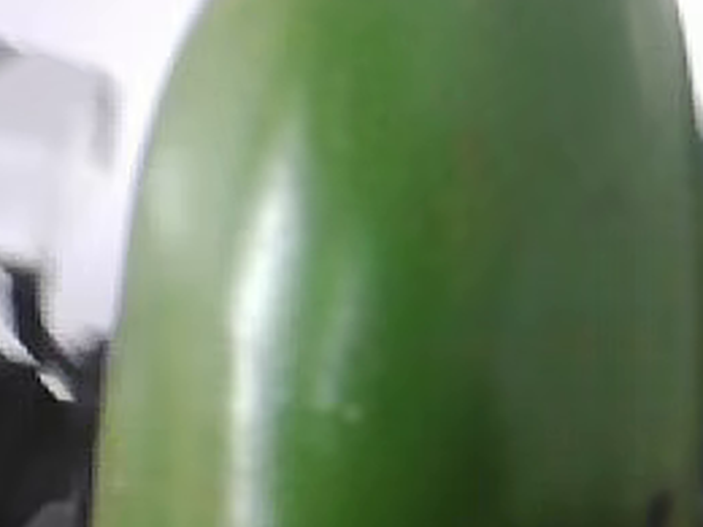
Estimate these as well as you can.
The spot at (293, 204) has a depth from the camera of 9.0cm.
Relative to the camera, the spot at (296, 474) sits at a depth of 8.9cm.
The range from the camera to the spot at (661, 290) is 9.4cm.
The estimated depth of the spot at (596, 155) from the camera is 9.1cm.
